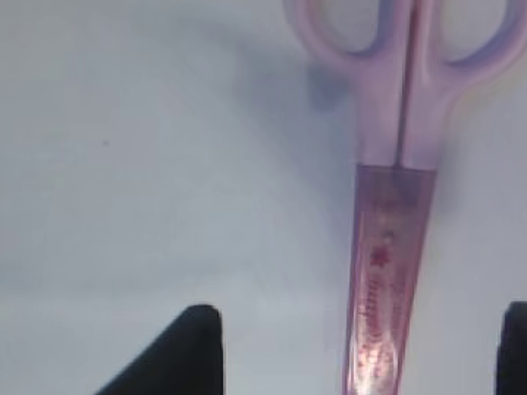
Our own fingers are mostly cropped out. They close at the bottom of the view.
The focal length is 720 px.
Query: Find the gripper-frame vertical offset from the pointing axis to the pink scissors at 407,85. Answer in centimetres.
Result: up by 3.4
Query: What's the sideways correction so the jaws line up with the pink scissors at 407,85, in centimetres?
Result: right by 1.1
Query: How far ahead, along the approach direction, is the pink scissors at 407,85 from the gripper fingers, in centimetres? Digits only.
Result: 6.1
